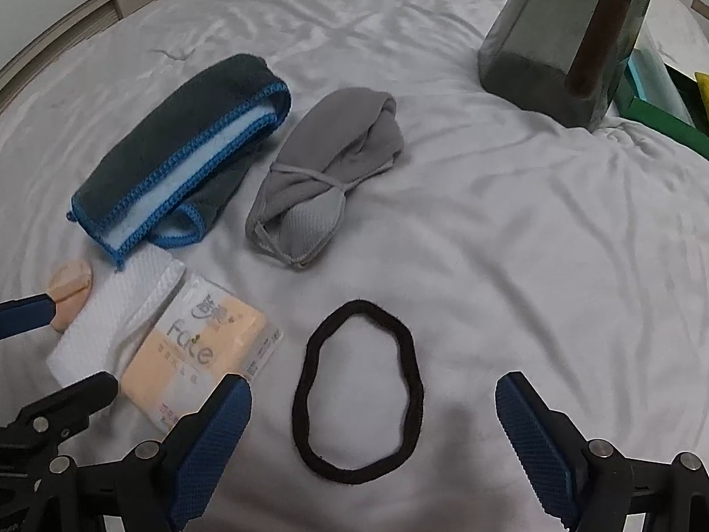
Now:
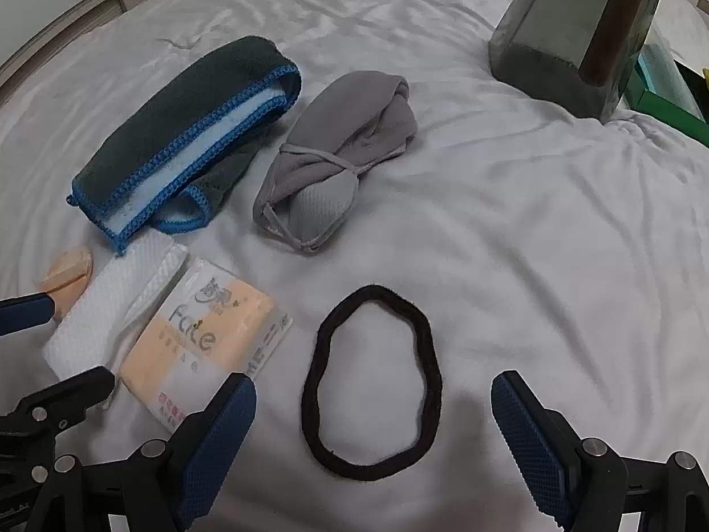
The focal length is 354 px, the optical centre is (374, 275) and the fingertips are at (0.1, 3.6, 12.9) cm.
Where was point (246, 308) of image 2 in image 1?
[241, 325]
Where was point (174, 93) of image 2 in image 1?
[168, 112]
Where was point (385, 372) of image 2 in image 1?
[370, 382]
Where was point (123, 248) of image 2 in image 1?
[122, 262]
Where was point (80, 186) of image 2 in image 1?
[79, 204]
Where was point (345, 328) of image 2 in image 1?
[332, 341]
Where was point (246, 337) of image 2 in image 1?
[241, 351]
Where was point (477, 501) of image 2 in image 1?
[459, 503]
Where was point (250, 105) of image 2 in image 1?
[242, 123]
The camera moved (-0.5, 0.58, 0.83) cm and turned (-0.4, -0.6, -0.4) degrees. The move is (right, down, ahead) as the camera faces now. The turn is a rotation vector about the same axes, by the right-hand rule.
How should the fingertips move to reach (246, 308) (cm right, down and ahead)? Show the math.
In image 1: (241, 325)
Lens distortion: too large to triangulate
Estimated depth ≈ 14.2 cm
Right of the camera ≈ -5.4 cm
Down from the camera ≈ 1.4 cm
From the fingertips = (right, down, depth) − fingertips = (-5.4, 1.4, 14.2) − (0.1, 3.6, 12.9) = (-5.5, -2.2, 1.3) cm
Is that point where the fingertips would close? no
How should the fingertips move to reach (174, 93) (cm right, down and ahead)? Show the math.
In image 1: (168, 112)
Lens distortion: too large to triangulate
Estimated depth ≈ 16.0 cm
Right of the camera ≈ -11.5 cm
Down from the camera ≈ -10.5 cm
From the fingertips = (right, down, depth) − fingertips = (-11.5, -10.5, 16.0) − (0.1, 3.6, 12.9) = (-11.6, -14.1, 3.1) cm
Is that point where the fingertips would close? no
